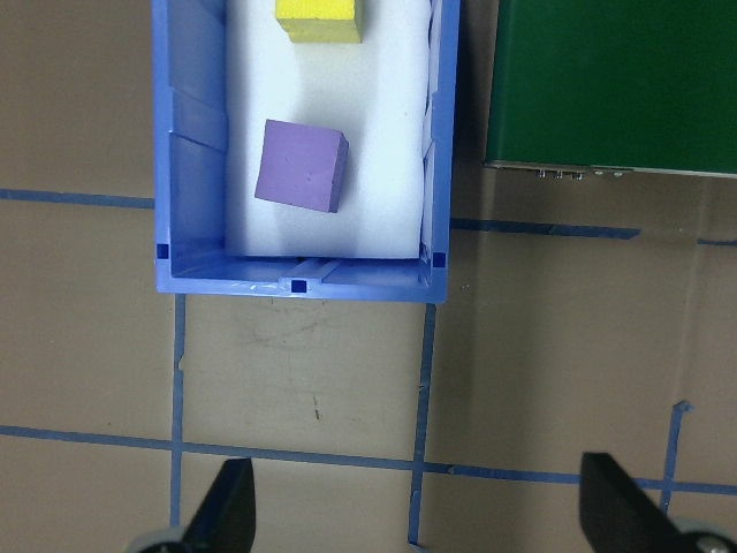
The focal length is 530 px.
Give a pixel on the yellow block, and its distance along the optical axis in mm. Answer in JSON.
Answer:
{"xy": [319, 19], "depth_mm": 385}

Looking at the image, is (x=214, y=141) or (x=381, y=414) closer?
(x=214, y=141)

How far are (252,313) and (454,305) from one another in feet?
0.63

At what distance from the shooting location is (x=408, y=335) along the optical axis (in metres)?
0.50

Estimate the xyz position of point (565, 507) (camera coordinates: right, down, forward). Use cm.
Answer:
(18.6, 22.2, 51.3)

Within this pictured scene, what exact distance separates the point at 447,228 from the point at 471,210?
0.14 meters

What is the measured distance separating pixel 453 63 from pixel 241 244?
0.766ft

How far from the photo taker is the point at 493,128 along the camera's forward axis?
1.349 feet

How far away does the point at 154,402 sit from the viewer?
52.7 centimetres

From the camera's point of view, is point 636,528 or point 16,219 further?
point 16,219

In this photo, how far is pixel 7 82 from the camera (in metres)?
0.50

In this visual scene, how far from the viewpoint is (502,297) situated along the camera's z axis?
493 mm

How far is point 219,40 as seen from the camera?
17.14 inches

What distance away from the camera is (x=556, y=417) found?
1.650 feet

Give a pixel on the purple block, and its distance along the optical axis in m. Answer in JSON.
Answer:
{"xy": [302, 167], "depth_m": 0.399}

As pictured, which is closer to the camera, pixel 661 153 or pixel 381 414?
pixel 661 153

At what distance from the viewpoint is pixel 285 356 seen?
1.681 feet

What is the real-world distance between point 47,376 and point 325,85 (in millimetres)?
394

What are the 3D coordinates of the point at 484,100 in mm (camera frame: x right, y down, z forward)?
(99, -156, 473)
